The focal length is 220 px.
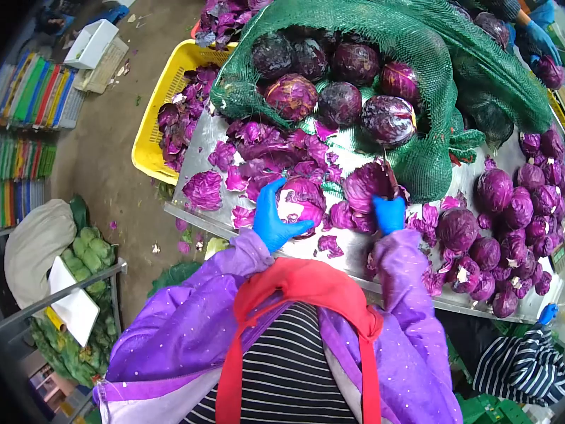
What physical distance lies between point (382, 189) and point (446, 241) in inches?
8.91

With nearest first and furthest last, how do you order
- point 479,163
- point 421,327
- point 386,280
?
1. point 421,327
2. point 386,280
3. point 479,163

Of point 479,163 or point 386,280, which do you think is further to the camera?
point 479,163

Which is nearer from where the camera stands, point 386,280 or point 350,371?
point 350,371

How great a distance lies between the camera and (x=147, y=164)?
0.792m

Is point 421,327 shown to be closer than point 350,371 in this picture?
No

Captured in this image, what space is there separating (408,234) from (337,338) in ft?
0.865

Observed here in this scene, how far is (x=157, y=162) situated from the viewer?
0.839m

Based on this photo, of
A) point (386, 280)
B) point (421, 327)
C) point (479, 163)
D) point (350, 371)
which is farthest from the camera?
point (479, 163)

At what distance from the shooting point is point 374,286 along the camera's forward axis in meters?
0.483

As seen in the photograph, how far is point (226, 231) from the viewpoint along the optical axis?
1.596 ft

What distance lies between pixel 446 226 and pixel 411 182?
0.541ft

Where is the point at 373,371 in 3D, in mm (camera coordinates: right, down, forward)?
(88, 164, 163)

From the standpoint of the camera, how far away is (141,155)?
771mm

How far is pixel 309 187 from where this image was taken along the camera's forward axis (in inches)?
16.40

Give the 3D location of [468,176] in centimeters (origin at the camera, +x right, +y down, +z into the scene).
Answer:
(53.7, -10.7, 45.3)

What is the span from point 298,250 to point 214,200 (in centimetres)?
25.0

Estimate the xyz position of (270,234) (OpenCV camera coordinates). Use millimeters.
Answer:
(-22, 40, 393)

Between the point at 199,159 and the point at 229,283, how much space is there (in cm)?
34.7

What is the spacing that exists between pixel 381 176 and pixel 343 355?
1.221 feet

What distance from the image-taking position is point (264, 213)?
40.4 cm

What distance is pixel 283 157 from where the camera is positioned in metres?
0.477

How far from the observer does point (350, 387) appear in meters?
0.147
